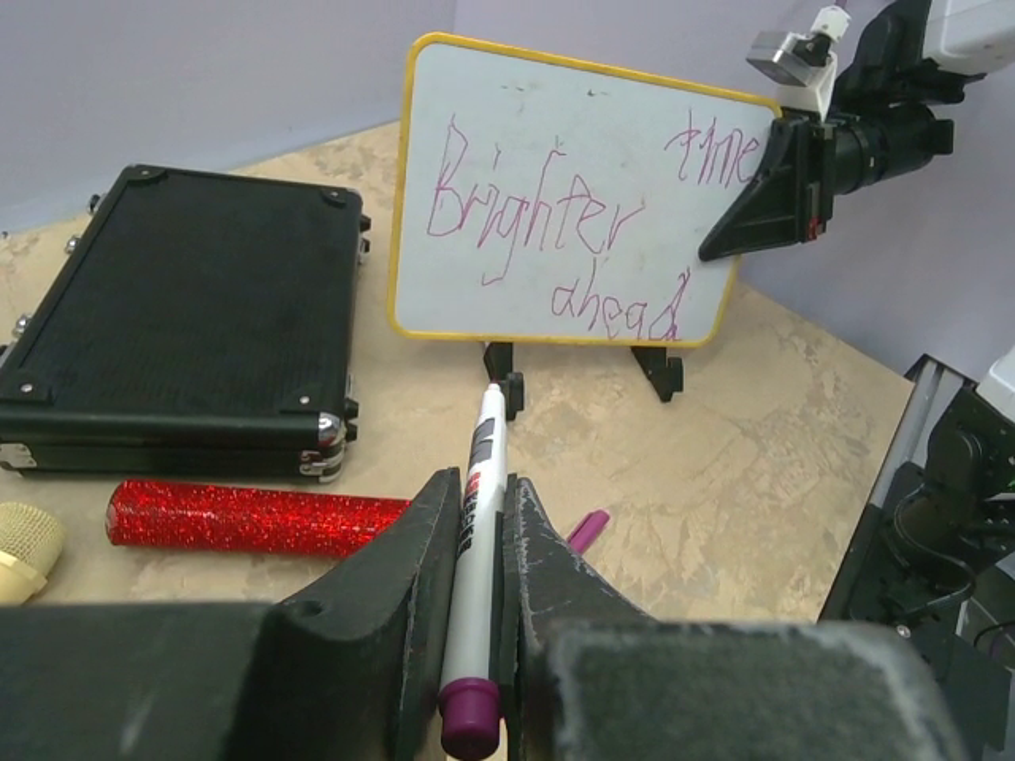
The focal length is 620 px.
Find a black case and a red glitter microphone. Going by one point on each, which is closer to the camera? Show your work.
Black case: pixel (181, 349), depth ≈ 40.7 cm
Red glitter microphone: pixel (153, 514), depth ≈ 35.5 cm
Comparison: 35.5 < 40.7
Closer to the camera: red glitter microphone
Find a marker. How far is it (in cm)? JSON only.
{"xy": [470, 693], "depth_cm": 8.9}
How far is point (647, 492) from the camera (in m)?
0.484
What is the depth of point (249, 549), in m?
0.368
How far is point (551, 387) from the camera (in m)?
0.539
